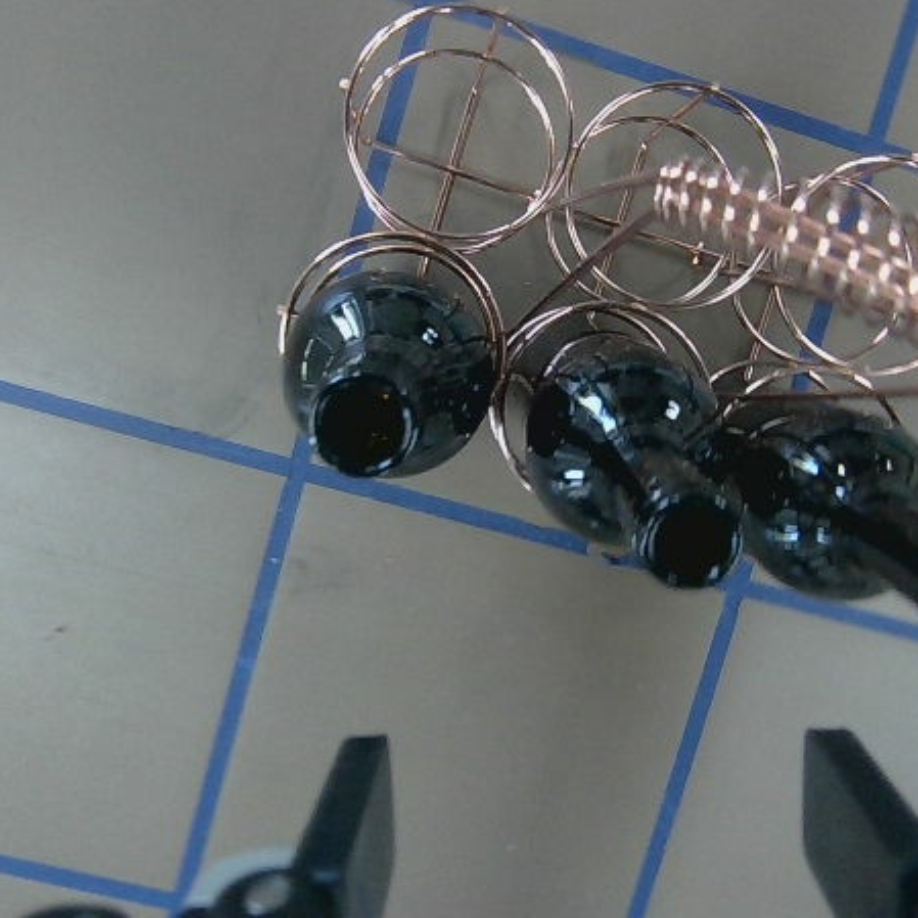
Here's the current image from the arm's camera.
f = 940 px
(1) tool tip to the racked bottle seen at (616, 411), in tool frame
Give it in cm. Return JSON. Use signs: + is right and down and forward.
Solution: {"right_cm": 1.8, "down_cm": -4.9, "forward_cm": 15.9}
